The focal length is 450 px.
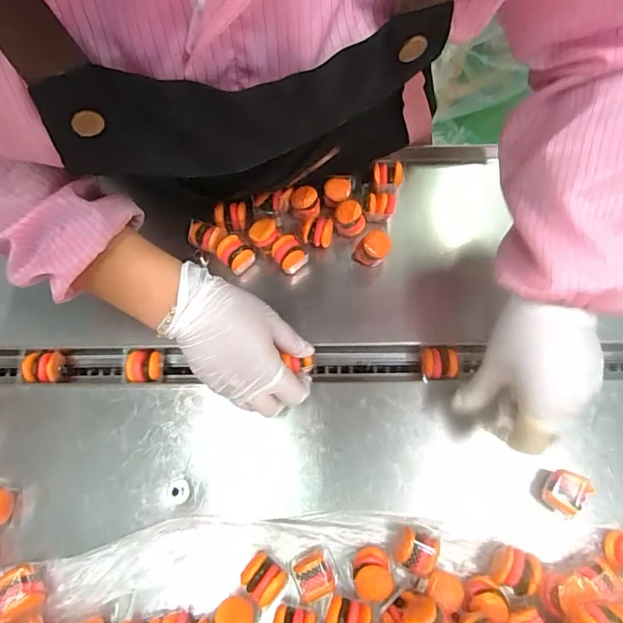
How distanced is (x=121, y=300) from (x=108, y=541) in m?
0.213

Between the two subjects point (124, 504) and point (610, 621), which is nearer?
point (610, 621)

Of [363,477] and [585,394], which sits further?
[363,477]

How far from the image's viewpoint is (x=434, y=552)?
34.9 cm

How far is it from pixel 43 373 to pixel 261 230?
254 mm

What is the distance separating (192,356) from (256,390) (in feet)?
0.191

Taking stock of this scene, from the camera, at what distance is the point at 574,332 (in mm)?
319

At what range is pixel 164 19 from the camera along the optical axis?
0.198 m

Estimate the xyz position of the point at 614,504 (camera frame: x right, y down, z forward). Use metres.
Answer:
(0.256, 0.163, 0.380)

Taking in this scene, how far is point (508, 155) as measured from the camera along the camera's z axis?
0.352 metres

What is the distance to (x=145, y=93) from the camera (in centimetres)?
22.3

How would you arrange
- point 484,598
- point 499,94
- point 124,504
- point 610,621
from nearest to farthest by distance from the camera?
point 610,621 → point 484,598 → point 124,504 → point 499,94

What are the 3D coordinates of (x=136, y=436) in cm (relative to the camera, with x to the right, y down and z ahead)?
(-16.3, 11.6, 41.9)

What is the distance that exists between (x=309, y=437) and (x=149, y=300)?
0.613 feet

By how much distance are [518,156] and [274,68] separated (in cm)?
21.3

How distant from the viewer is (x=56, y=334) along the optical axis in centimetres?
43.8

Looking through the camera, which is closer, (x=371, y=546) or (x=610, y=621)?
(x=610, y=621)

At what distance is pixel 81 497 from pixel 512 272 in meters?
0.407

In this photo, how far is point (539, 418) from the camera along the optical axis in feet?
1.033

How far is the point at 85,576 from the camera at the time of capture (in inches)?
14.57

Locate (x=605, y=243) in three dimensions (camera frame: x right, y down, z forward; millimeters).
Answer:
(191, -45, 292)

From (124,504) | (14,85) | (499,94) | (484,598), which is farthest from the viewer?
(499,94)

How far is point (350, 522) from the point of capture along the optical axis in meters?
0.381
